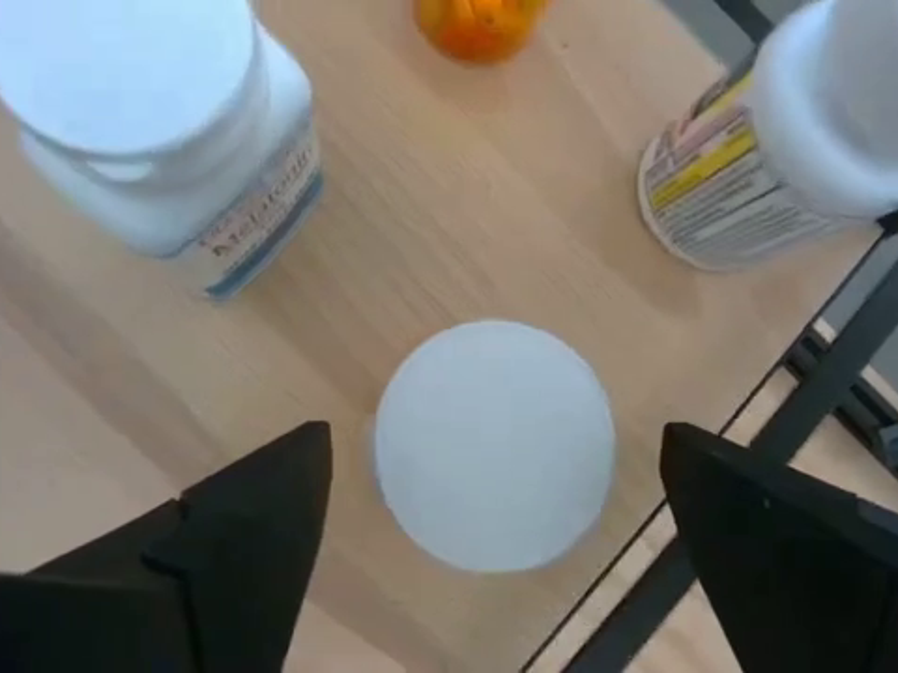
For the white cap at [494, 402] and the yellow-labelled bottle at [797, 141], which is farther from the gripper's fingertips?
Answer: yellow-labelled bottle
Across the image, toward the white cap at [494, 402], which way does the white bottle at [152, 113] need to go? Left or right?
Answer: right
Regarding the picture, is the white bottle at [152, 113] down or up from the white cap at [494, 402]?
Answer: up
